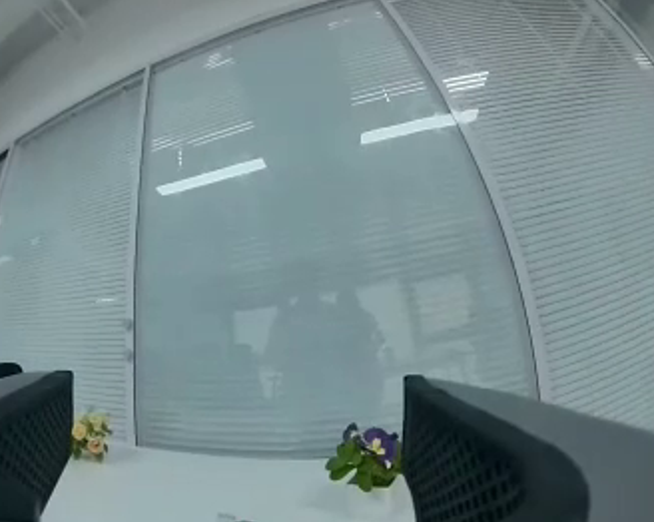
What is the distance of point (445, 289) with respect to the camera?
0.774 m

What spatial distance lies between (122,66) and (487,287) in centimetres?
174.6

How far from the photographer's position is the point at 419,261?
79.4 centimetres

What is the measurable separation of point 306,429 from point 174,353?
416 mm

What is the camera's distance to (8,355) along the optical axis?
2.543 feet

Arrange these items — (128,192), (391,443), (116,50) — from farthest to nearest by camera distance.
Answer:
(116,50) → (128,192) → (391,443)

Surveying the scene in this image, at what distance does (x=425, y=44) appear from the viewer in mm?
946

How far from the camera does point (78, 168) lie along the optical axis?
970 mm

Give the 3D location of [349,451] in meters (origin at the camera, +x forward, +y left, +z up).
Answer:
(0.417, -0.046, -0.273)

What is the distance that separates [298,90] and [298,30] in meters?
0.346

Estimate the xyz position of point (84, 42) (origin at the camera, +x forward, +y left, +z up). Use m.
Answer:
(1.199, 1.449, 1.417)

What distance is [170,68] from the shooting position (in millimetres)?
1055

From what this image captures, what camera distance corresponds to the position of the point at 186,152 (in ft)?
3.052

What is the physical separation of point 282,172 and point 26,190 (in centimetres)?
133.4

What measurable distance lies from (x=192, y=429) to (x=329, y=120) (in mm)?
1003

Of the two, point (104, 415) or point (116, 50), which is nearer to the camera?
point (104, 415)

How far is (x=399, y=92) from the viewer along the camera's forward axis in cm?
90.8

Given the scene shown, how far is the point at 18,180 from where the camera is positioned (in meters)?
1.001

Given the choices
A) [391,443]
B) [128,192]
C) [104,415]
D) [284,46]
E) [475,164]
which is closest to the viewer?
[391,443]

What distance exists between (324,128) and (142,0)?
1636 millimetres

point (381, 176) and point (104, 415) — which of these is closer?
point (104, 415)

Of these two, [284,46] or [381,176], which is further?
[284,46]

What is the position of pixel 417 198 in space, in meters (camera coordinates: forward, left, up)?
(0.830, -0.249, 0.164)
